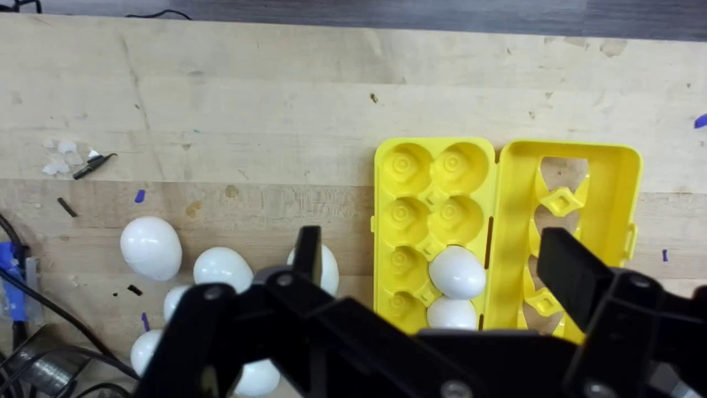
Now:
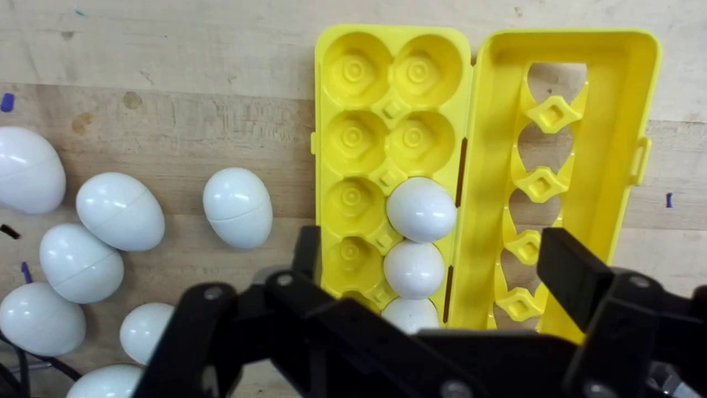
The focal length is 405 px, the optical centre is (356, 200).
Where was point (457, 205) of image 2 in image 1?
[486, 268]
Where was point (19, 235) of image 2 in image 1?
[141, 292]
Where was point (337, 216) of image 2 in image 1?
[388, 275]
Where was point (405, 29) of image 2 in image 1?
[443, 139]
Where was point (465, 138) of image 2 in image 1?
[491, 217]
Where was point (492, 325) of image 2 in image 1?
hidden
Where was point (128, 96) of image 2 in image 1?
[228, 188]
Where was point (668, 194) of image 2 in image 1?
[664, 251]
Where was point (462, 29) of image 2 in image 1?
[486, 129]
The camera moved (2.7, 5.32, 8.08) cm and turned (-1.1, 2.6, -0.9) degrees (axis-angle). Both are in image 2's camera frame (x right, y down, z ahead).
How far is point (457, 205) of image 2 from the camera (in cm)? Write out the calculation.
Same point in image 1: (486, 268)
Lens distortion: small
Corrected for the turn = (486, 268) rotated by (1.1, -2.6, 0.9) degrees = (465, 261)
Parallax in y = 261 - 205 = 56 px
Pixels from centre = 261 - 200 = 61 px
Depth = (focal length * move down - pixels from centre * move ahead) / parallax = (405 * 5.32 - 61 * 8.08) / 56 = (2154.6 - 492.88) / 56 = 1661.72 / 56 = 29.7 cm
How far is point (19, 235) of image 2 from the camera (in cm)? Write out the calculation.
Same point in image 1: (141, 292)
Lens distortion: small
Corrected for the turn = (141, 292) rotated by (1.1, -2.6, 0.9) degrees = (116, 283)
Parallax in x = 116 - 19 = 97 px
Pixels from centre = 116 - 356 = -240 px
Depth = (focal length * move right - pixels from centre * move ahead) / parallax = (405 * 2.7 - (-240) * 8.08) / 97 = (1093.5 - (-1939.2)) / 97 = 3032.7 / 97 = 31.3 cm
